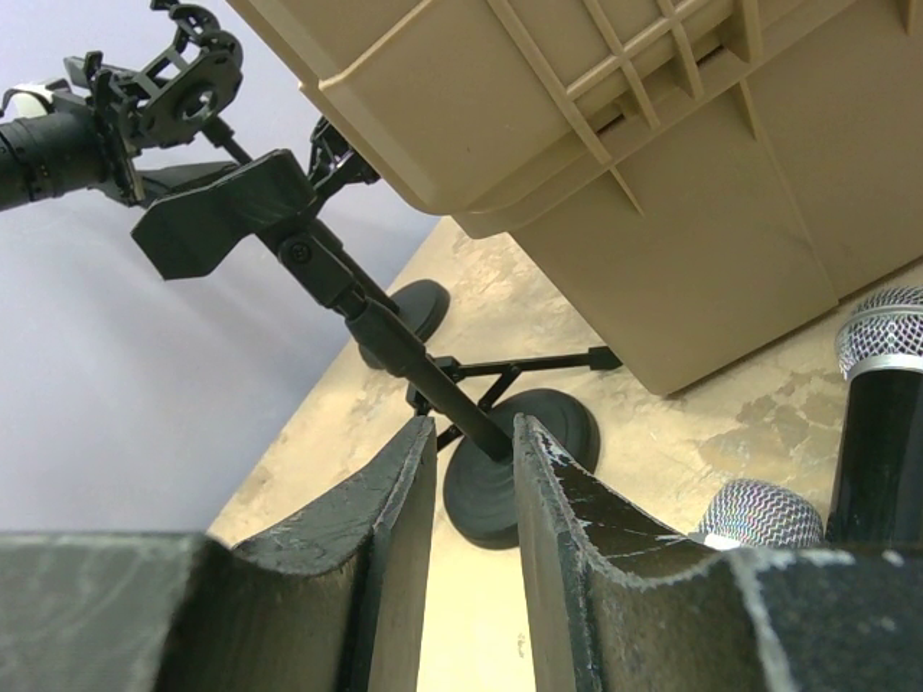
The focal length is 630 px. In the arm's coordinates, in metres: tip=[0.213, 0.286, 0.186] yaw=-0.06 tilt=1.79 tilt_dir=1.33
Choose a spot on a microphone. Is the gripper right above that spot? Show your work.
Microphone: at (912, 345)
Going straight down, the gripper lands: below the picture
Offset right in the picture ≈ 0.123 m
Offset up in the picture ≈ 0.092 m
Picture right, in the arm's axes = (cos(yaw), sin(yaw)) = (cos(-0.06), sin(-0.06)) = (0.998, -0.060)
Picture up, in the arm's axes = (-sin(yaw), cos(yaw)) = (0.060, 0.998)
Move = offset right × picture right + offset up × picture up = 0.123 × (0.998, -0.060) + 0.092 × (0.060, 0.998) = (0.128, 0.084) m
Target = tip + move = (0.213, 0.286) + (0.128, 0.084) = (0.341, 0.370) m
Length of the move = √(0.128² + 0.084²) = 0.153 m
Lined up (within 0.02 m)? 0.153 ≥ 0.02, so no
